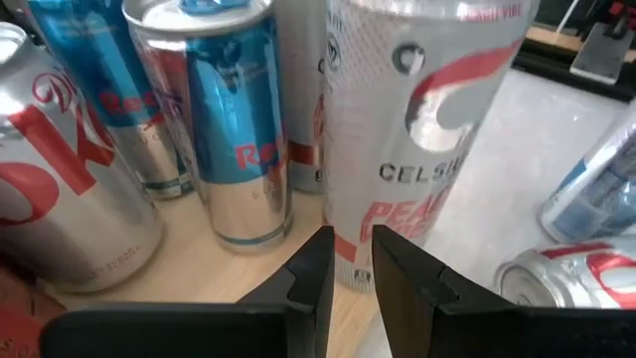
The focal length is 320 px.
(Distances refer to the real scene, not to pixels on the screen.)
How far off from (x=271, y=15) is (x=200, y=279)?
146 millimetres

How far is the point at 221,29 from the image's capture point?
10.3 cm

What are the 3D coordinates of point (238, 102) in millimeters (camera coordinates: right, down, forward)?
(-31, -30, 121)

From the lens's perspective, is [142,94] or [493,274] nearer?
[142,94]

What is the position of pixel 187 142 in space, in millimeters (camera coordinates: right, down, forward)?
(-56, -16, 135)

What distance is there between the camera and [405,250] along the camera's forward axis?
0.083m

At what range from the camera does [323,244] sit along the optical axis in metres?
0.088

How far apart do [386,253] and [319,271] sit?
0.074 feet

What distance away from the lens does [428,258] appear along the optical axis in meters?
0.078

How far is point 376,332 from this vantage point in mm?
171

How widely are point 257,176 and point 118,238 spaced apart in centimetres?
7.9

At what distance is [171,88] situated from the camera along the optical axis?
4.50 inches

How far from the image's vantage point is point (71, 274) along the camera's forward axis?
15.6 centimetres

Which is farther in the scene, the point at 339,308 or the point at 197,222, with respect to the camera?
the point at 197,222

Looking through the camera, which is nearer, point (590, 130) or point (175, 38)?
point (175, 38)

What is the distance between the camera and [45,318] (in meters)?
0.114

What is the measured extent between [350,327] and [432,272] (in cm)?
11.5

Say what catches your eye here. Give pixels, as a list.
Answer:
- tall white canned beverage (427,130)
